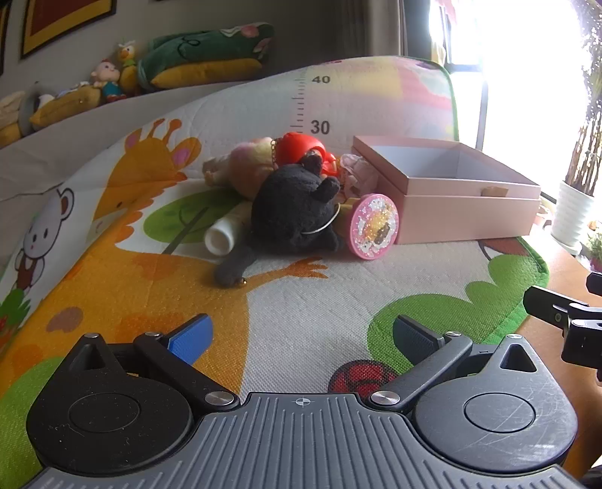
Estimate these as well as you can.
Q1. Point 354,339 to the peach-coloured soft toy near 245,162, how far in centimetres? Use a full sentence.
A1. The Euclidean distance from point 354,339 to the peach-coloured soft toy near 245,162 measures 23.0 cm.

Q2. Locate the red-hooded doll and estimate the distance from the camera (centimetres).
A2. 301,149, 25.6 cm

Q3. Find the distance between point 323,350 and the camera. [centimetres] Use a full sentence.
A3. The range from the camera to point 323,350 is 15.7 cm.

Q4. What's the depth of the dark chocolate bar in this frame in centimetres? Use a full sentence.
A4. I can't tell, because I don't see any dark chocolate bar.

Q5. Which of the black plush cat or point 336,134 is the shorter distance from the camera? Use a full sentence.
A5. Of the black plush cat and point 336,134, the shallower in depth is the black plush cat.

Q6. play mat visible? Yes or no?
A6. yes

